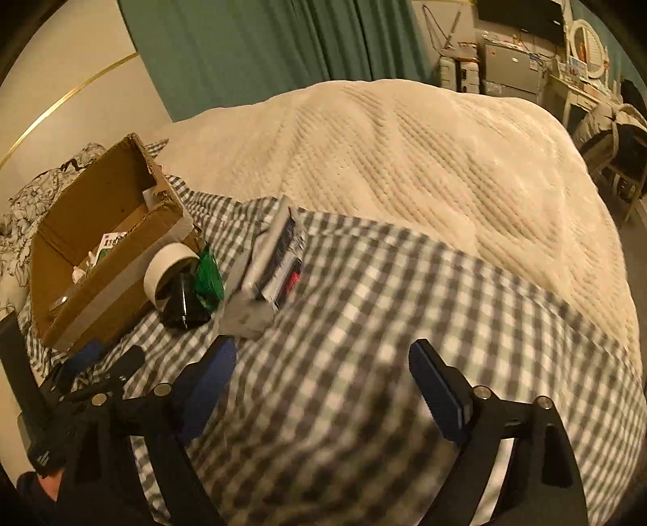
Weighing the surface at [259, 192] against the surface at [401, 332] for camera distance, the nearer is the surface at [401, 332].
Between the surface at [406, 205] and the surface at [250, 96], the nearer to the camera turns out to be the surface at [406, 205].
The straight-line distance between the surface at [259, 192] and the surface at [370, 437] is 34 centimeters.
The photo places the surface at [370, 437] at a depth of 12 centimeters.
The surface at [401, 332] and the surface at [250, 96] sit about 172 centimeters from each other.
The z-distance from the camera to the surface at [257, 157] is 40 centimeters.
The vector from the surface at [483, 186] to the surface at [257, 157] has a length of 36 centimeters.
